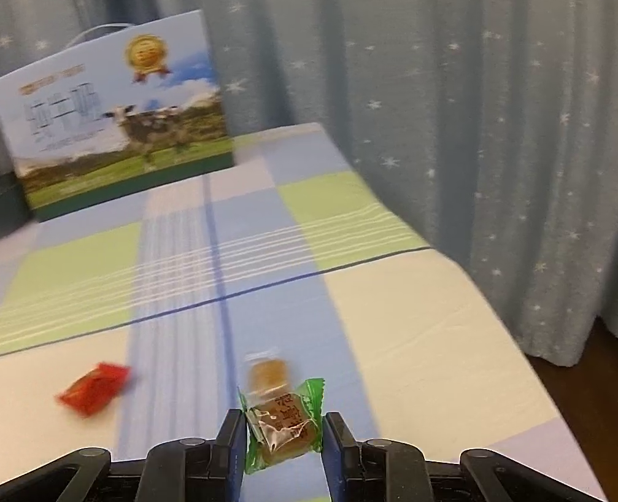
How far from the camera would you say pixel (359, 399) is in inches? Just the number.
9.7
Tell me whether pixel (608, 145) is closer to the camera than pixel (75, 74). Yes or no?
No
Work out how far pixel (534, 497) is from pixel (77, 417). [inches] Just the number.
10.7
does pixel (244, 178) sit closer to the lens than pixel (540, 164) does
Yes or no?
Yes
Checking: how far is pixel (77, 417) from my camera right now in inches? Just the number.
10.0
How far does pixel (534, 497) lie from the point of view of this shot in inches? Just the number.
2.7
